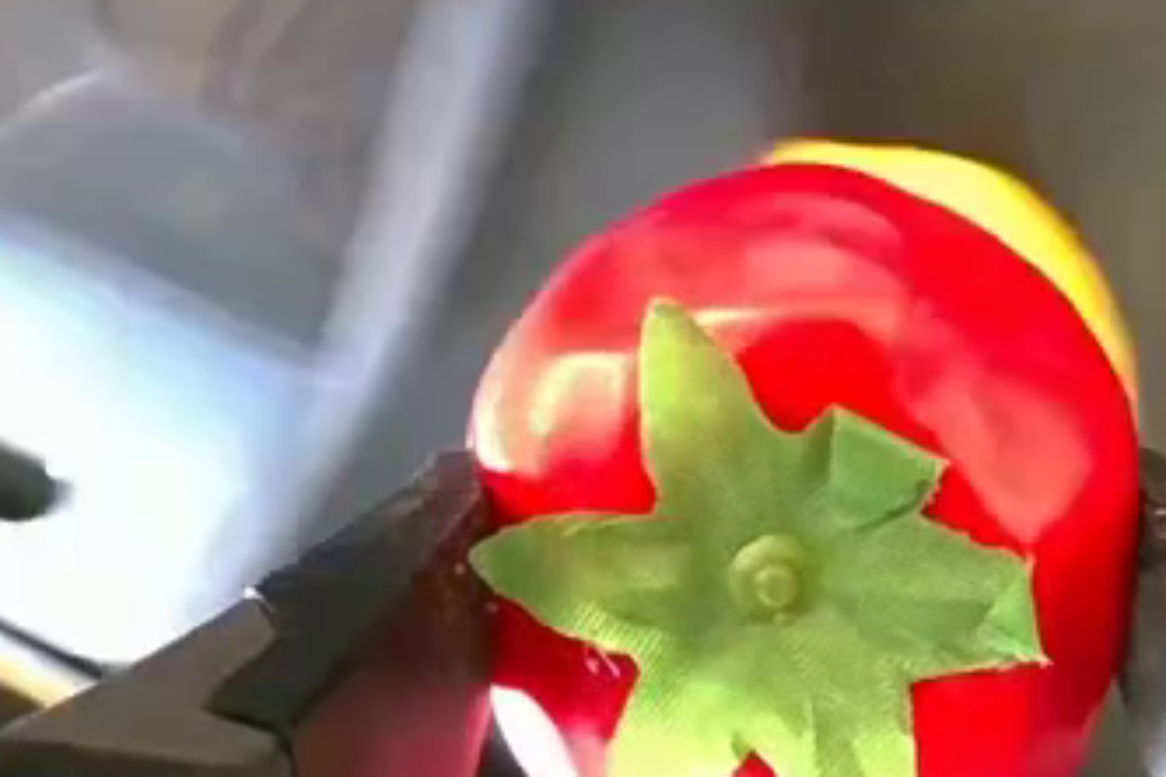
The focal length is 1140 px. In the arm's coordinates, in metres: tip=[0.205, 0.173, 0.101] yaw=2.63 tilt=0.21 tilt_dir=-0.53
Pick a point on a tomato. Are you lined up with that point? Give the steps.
Tomato: at (779, 589)
Spot straight below the gripper: (801, 511)
Error right in the picture ≈ 0.001 m
Error up in the picture ≈ 0.007 m (measured parallel to the ground, though from here the point appears below the landing spot)
Picture right, in the arm's axes = (cos(yaw), sin(yaw)) = (cos(2.63), sin(2.63)) = (-0.872, 0.490)
Picture up, in the arm's axes = (-sin(yaw), cos(yaw)) = (-0.490, -0.872)
Move = error right · picture right + error up · picture up = 0.001 · (-0.872, 0.490) + 0.007 · (-0.490, -0.872) = (-0.004, -0.006) m
Goal = tip + move = (0.205, 0.173) + (-0.004, -0.006) = (0.201, 0.167) m
Distance to move = √((-0.004)² + (-0.006)²) = 0.007 m
Lined up (within 0.02 m)? 0.007 < 0.02, so yes
